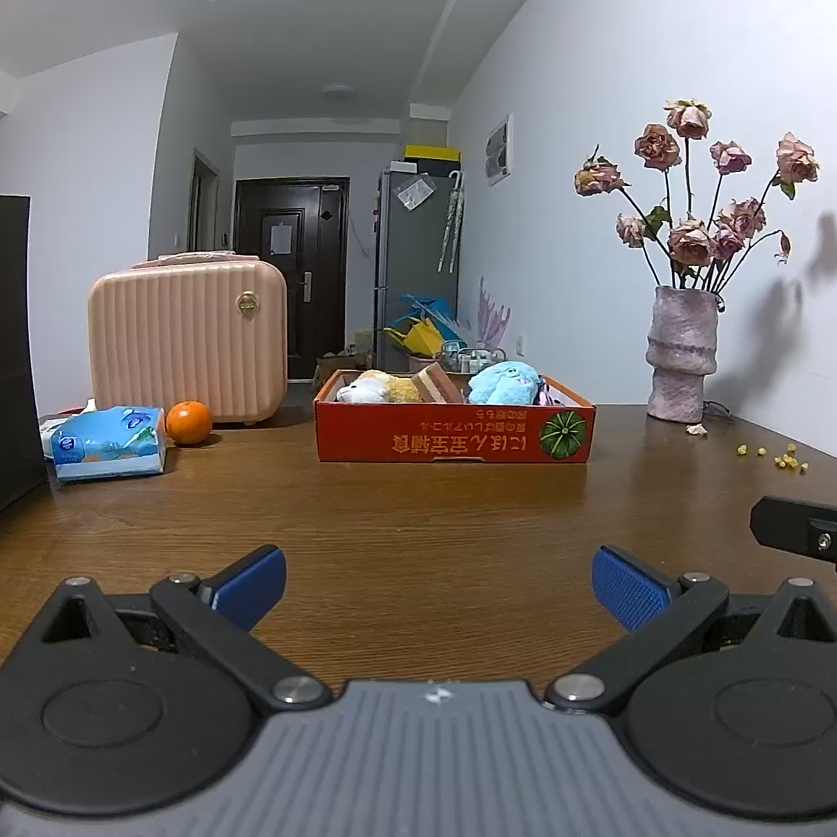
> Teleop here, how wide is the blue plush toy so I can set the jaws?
9.0 centimeters
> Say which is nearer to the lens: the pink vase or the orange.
the orange
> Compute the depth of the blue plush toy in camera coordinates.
57.6 centimeters
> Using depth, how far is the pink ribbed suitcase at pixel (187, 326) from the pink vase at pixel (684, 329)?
78.8 centimeters
